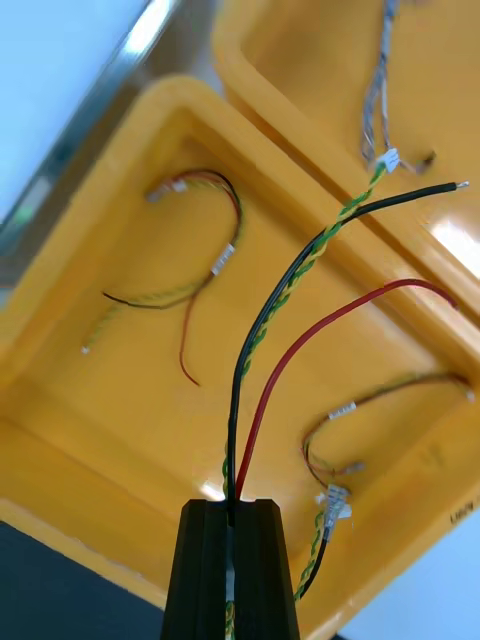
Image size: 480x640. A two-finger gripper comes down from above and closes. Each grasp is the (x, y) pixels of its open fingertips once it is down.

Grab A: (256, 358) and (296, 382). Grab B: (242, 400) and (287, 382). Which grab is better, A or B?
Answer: A

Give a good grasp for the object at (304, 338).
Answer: [[243, 375], [287, 403]]

